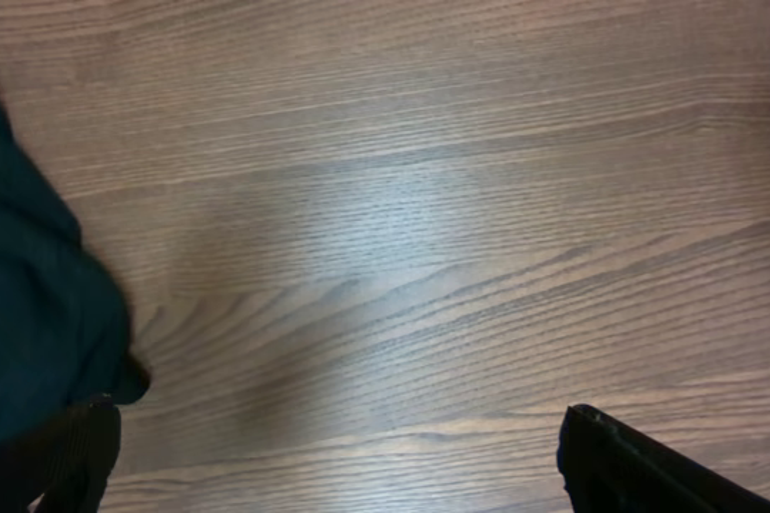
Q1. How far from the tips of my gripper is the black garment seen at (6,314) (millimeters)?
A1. Approximately 311 millimeters.

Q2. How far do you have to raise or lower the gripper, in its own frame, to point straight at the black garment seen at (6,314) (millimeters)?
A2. Down by 98 millimeters.

